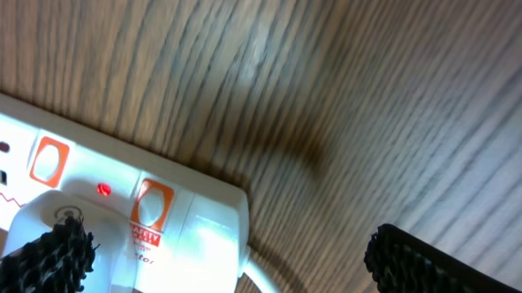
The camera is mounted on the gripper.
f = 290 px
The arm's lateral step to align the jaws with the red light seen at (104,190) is 6.1 centimeters left.
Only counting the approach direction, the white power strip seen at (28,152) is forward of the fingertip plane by 4.7 centimeters.
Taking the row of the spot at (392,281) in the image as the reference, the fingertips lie above it.
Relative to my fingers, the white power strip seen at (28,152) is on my left.
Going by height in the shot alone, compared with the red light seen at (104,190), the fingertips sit lower.
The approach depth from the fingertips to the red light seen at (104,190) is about 3.6 centimeters.
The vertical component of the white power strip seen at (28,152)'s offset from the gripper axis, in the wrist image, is 0.6 centimeters up.
